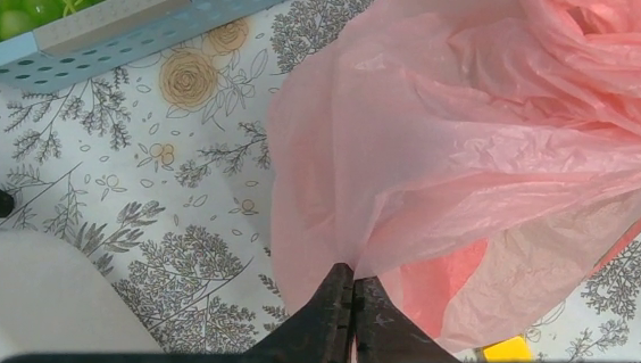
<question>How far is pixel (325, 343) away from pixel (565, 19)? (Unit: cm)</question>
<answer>8.6 cm</answer>
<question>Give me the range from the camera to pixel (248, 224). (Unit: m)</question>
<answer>0.323 m</answer>
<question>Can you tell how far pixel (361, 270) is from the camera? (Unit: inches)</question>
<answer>5.1 in</answer>
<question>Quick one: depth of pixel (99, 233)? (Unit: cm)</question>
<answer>33.8 cm</answer>
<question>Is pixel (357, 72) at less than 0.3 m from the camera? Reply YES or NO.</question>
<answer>YES</answer>
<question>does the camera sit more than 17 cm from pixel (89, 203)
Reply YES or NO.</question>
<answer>YES</answer>
